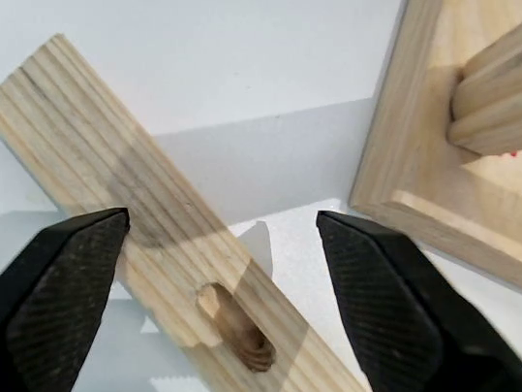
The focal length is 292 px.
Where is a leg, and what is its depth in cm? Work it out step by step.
Position in the image: (99, 144)
Edges: (139, 302), (226, 227)
Size in pixels = sqrt((226 - 139)**2 + (302 - 227)**2) = 115 px
Real size ~ 4.0 cm
Depth = focal length * real size / size in pixels = 292 * 4.0 / 115 = 10.2 cm
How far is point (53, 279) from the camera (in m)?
0.061
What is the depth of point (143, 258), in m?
0.103
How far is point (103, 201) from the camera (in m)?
0.104
